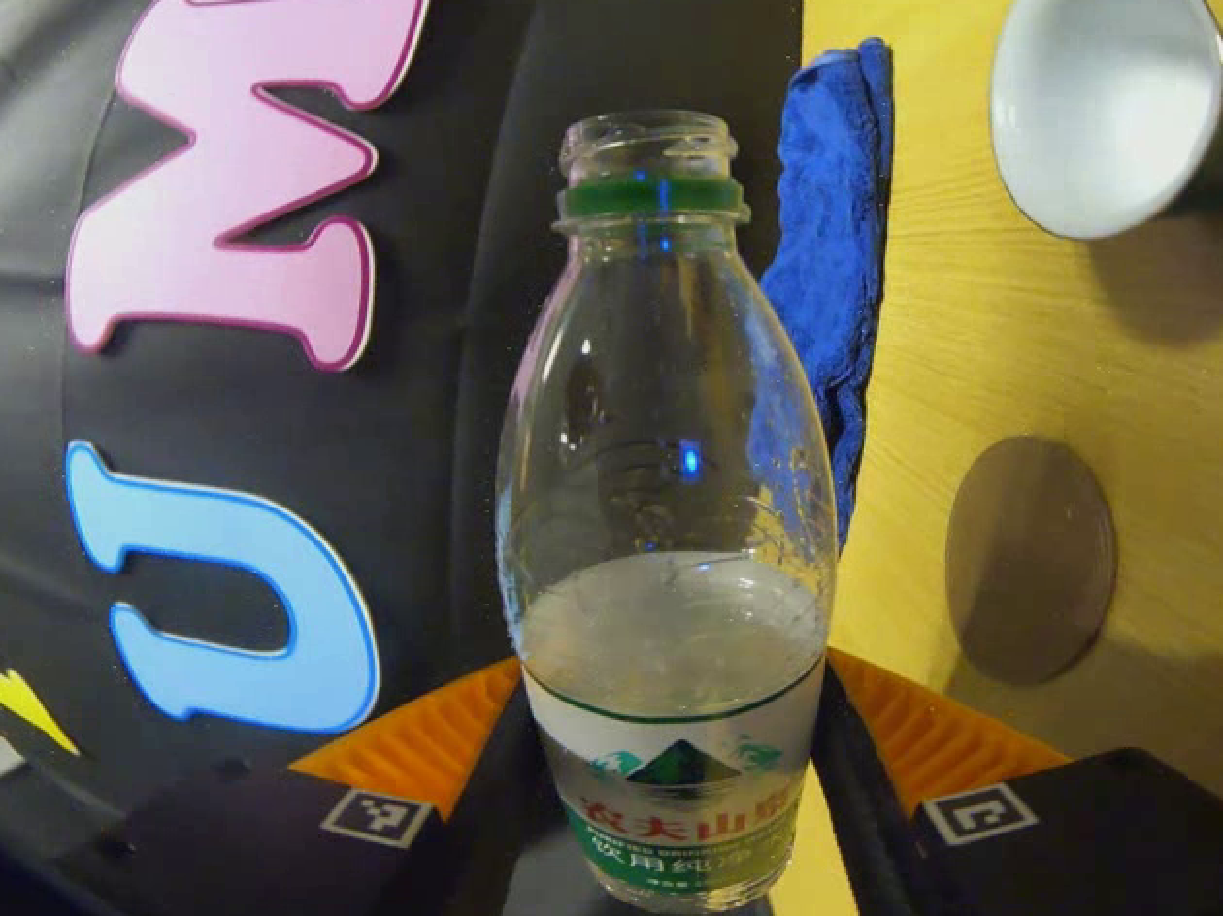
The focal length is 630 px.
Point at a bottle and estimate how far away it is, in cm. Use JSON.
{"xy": [664, 470], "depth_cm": 9.0}
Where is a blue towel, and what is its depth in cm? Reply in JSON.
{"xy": [837, 115], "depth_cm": 34.6}
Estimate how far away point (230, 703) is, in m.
0.407
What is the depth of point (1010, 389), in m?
0.192
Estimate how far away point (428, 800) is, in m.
0.071
